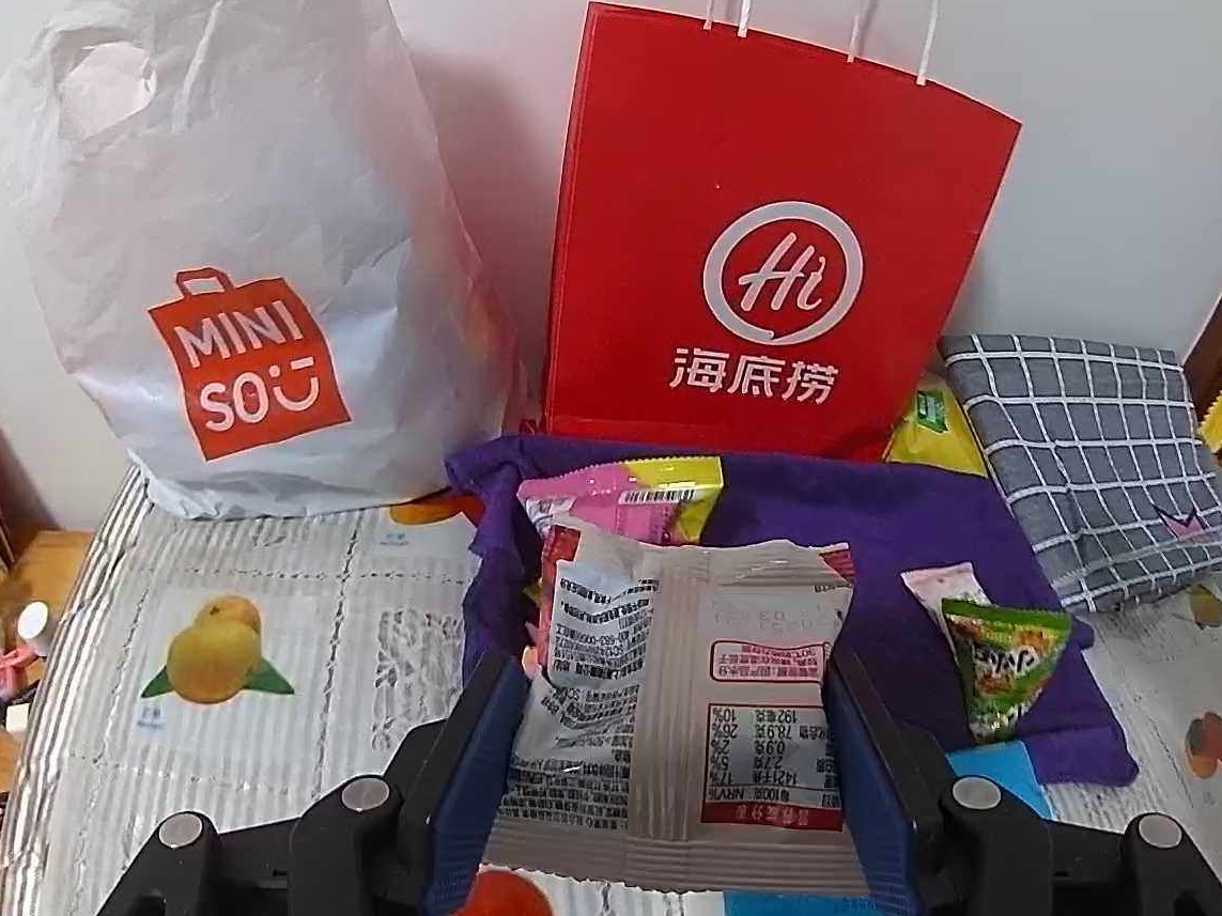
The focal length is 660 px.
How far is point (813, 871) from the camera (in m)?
0.087
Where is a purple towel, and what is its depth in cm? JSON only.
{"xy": [831, 527], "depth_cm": 40.8}
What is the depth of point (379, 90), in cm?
20.8
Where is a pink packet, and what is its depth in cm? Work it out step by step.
Location: (617, 500)
Endpoints: (527, 507), (717, 500)
Apparent size = √((717 − 527)² + (507 − 500)²) = 190 px
Physical size ≈ 9.2 cm
Distance = focal length × physical size / apparent size = 660 × 9.2 / 190 = 32.0 cm
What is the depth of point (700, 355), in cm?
35.1
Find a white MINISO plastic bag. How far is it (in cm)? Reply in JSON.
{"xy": [243, 260], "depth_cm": 21.8}
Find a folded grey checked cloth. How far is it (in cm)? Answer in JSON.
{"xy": [1098, 463], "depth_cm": 46.2}
